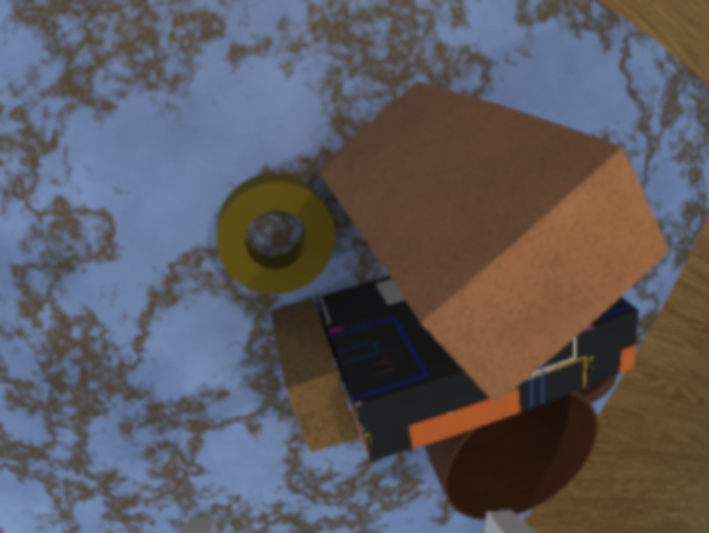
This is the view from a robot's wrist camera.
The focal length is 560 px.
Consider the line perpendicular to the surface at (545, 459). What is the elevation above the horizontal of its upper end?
2°.

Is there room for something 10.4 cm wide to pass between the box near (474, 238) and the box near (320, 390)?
No.

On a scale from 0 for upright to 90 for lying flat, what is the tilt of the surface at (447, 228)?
0°.

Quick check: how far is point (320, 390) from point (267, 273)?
7.1 cm.

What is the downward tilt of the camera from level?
63°.

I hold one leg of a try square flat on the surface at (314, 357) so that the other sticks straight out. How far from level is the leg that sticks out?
0°.

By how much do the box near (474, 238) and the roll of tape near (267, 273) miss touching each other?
0.8 cm.

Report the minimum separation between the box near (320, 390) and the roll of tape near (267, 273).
1.6 cm.

